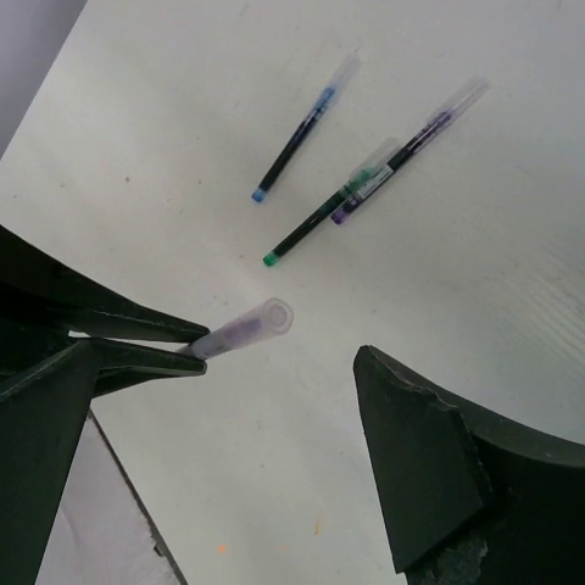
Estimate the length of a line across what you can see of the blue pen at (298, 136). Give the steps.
Actual span ≈ 14.3 cm
Edges: (254, 199), (355, 57)
Span in the image = √((355 - 254)² + (199 - 57)²) = 174 px
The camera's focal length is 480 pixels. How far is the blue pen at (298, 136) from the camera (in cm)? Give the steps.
Distance = focal length · actual span / span in the image = 480 · 14.3 / 174 = 39.4 cm
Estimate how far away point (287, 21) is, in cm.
43.3
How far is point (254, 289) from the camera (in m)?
0.422
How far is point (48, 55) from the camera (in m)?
0.674
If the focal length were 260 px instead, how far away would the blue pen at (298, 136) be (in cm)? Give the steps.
Distance = focal length · actual span / span in the image = 260 · 14.3 / 174 = 21.4 cm
